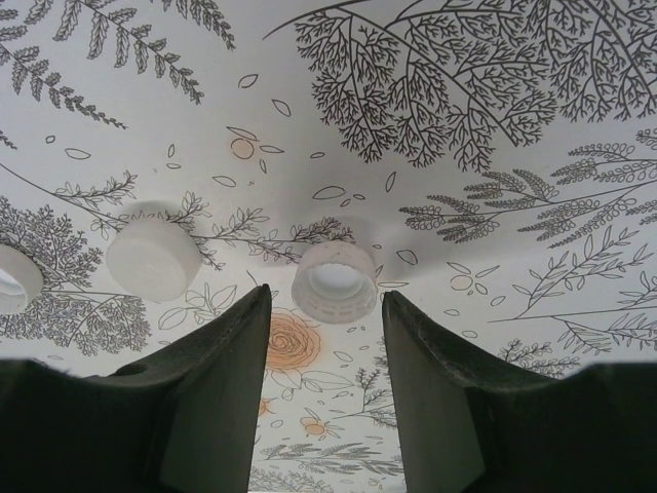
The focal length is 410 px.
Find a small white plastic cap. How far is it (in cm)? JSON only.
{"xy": [334, 287], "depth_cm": 15.5}
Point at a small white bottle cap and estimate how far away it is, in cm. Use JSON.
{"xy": [22, 279], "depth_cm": 16.3}
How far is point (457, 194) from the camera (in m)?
0.13
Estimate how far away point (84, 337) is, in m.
0.20
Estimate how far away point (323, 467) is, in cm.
24.9
